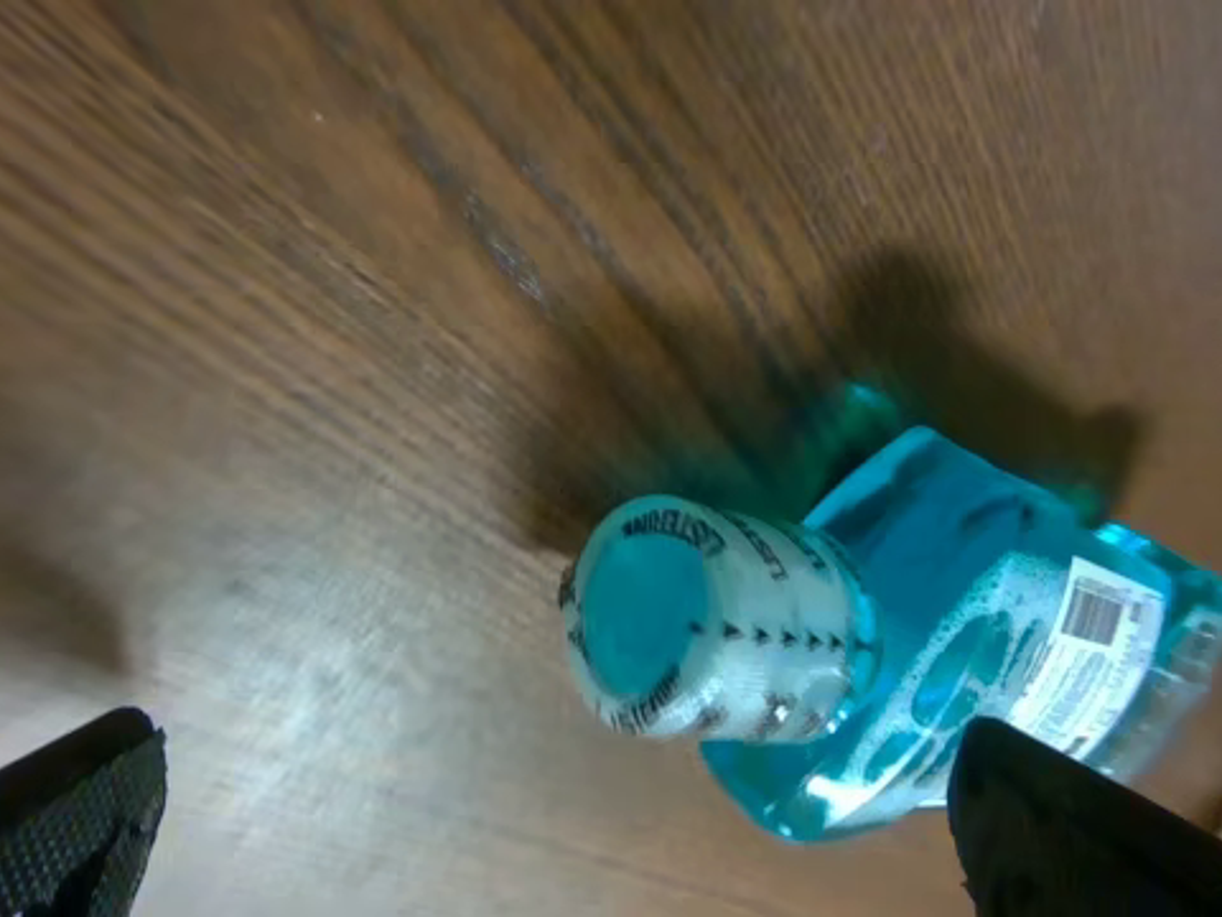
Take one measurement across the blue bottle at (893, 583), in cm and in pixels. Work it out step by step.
Actual size ≈ 5.9 cm
Endpoints: (868, 459), (938, 803)
Size in pixels = sqrt((938 - 868)^2 + (803 - 459)^2) = 351 px
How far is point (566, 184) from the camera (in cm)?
9.9
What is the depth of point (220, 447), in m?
0.093
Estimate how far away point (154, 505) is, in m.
0.092
